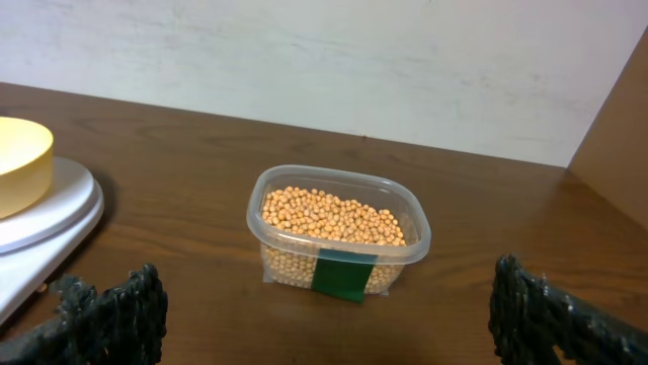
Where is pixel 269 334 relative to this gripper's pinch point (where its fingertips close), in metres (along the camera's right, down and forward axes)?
(-0.040, 0.085, 0.162)

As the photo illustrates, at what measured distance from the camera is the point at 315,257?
0.253m

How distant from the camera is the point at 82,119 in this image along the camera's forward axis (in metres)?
0.511

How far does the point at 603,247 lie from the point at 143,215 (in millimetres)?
566

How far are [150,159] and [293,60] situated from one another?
27.3 centimetres

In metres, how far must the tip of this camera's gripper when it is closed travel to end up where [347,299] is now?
0.214

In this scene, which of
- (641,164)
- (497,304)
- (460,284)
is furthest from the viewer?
(641,164)

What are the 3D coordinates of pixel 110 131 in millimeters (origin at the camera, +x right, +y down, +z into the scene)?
(-317, -75, 492)

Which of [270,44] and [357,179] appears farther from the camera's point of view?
[270,44]

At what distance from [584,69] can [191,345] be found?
0.703 m

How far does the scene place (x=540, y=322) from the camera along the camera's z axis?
70mm

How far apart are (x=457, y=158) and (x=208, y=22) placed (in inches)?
18.94

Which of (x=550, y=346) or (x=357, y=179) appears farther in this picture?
(x=357, y=179)

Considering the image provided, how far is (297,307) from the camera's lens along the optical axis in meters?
0.280

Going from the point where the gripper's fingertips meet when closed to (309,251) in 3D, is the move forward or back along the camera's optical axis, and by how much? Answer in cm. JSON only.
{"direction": "forward", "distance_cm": 15.8}

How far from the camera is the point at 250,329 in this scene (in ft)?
0.845

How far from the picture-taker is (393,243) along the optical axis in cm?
28.7

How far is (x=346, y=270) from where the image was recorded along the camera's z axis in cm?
26.8

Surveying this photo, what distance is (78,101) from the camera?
562 mm

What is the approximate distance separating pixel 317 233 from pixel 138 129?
38.7 cm

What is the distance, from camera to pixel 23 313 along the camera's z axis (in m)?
0.241

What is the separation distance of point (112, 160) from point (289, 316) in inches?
12.69

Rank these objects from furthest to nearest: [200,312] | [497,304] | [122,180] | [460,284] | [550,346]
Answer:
[122,180] → [460,284] → [200,312] → [497,304] → [550,346]

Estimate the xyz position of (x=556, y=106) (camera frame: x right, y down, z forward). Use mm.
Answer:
(425, -133, 588)

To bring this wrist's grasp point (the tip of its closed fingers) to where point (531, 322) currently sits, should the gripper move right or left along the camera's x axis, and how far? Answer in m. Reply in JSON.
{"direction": "right", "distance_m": 0.047}

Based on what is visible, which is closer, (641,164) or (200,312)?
(200,312)

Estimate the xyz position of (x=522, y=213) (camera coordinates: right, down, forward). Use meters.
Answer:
(0.290, 0.047, 0.469)
